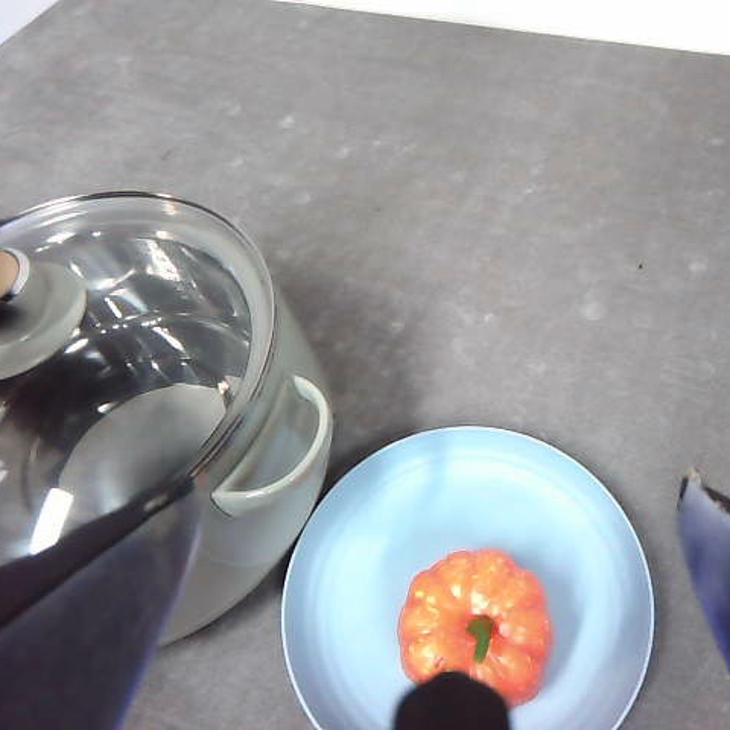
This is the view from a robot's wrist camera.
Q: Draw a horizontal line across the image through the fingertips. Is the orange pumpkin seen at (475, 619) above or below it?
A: Below.
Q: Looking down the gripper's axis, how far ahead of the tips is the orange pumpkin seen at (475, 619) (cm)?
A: About 14.7 cm.
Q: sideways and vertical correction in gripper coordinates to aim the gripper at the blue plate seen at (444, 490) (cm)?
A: 0.3 cm to the right and 15.7 cm down.
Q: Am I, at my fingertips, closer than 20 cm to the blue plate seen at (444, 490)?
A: Nope.
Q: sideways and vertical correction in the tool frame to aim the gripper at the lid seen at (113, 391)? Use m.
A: 0.223 m to the left and 0.116 m down.
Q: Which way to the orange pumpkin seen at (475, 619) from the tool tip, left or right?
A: Right.
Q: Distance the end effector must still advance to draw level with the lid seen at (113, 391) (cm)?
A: About 31.7 cm.
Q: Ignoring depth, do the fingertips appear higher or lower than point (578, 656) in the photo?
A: Higher.
